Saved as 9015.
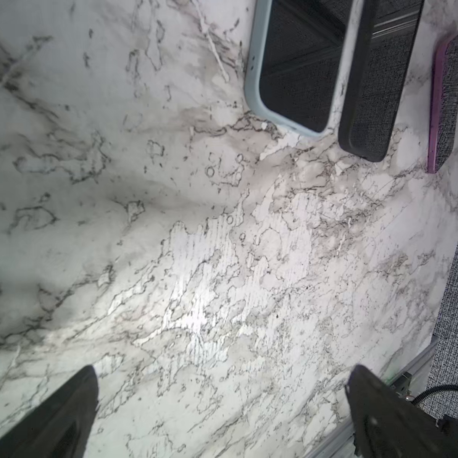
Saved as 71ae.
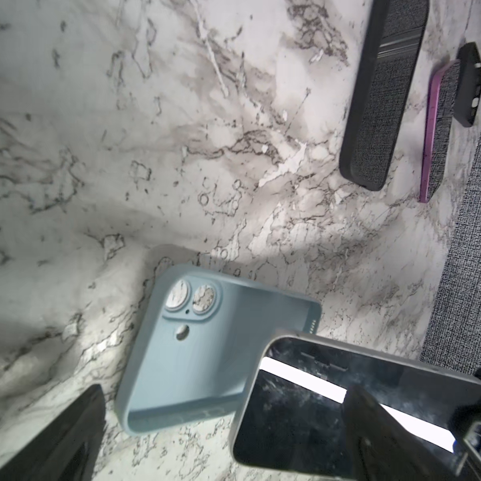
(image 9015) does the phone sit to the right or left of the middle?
right
